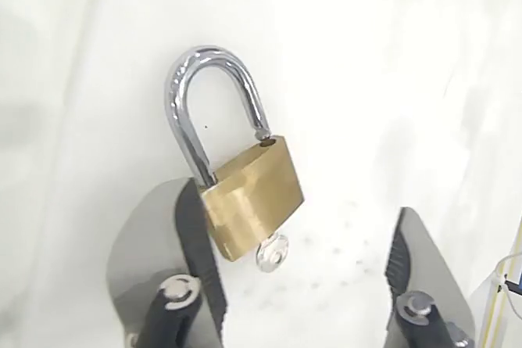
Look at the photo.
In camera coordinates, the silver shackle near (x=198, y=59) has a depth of 12 cm.
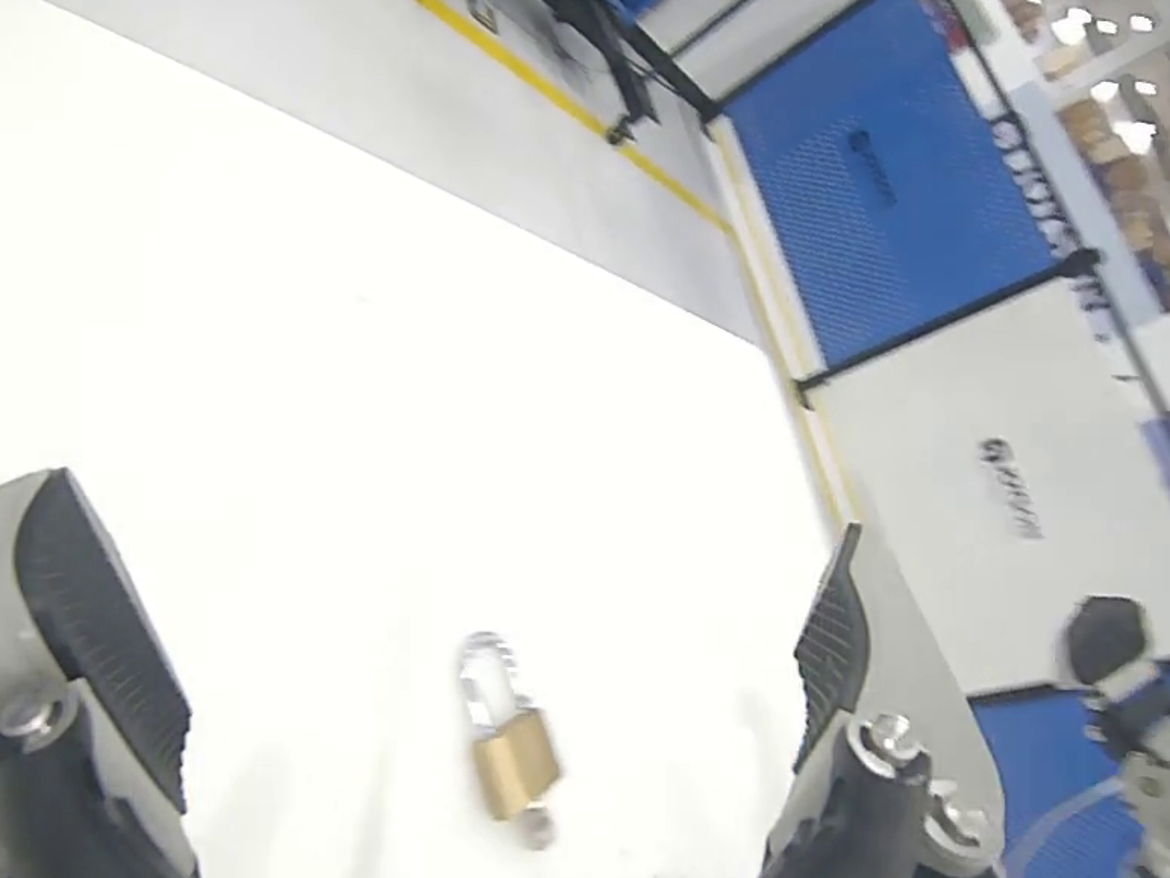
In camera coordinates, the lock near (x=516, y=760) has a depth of 31 cm.
